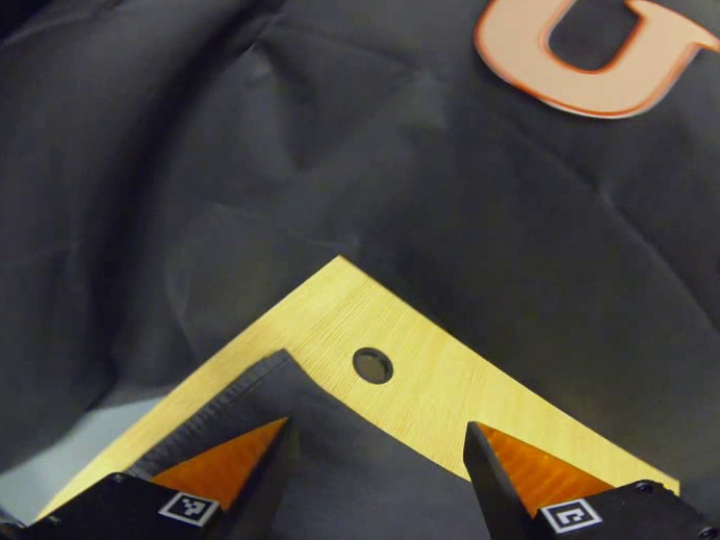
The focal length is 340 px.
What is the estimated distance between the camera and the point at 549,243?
1.189 feet

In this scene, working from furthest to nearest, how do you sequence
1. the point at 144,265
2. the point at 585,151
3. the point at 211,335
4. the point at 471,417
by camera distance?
the point at 211,335, the point at 144,265, the point at 471,417, the point at 585,151

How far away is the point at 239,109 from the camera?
45.7cm

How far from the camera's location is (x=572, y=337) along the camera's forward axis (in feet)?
1.314

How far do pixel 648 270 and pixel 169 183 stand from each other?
0.750 meters

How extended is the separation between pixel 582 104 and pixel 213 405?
1.712 ft

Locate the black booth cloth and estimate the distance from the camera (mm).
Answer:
[450,172], 395 mm

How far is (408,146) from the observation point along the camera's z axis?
15.96 inches

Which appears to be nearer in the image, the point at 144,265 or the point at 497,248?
the point at 497,248

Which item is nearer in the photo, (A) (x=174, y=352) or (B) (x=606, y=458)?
(B) (x=606, y=458)

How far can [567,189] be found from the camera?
12.58 inches

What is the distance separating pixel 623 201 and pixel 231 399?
487mm

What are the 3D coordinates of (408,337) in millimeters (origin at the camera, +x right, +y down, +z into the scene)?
(71, 113, 476)

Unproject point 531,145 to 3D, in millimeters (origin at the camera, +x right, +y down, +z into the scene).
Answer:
(191, -167, 321)

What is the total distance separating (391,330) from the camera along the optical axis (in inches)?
18.64

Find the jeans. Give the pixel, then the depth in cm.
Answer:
[377,505], 25.1 cm

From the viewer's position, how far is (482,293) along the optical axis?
452 mm

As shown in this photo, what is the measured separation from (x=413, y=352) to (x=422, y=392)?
2.87 inches

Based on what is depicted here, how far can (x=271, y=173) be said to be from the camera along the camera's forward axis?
20.57 inches
